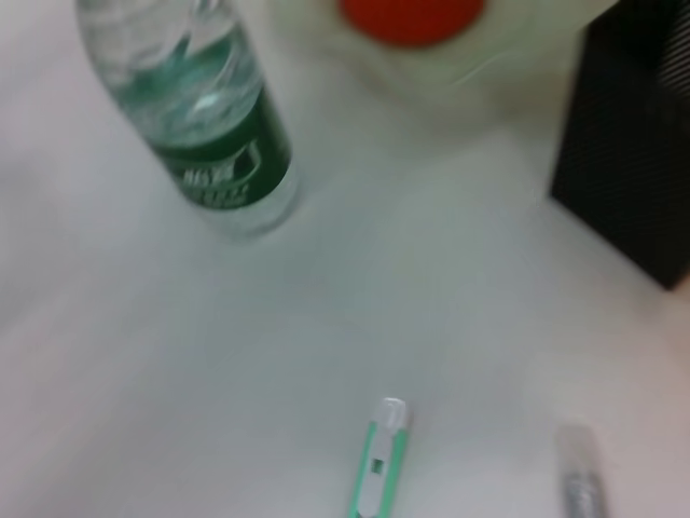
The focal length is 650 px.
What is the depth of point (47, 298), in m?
0.326
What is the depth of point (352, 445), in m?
0.274
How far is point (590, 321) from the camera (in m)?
0.285
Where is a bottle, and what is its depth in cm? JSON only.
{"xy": [210, 130], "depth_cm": 25.7}
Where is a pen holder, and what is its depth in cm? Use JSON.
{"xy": [636, 151], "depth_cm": 24.3}
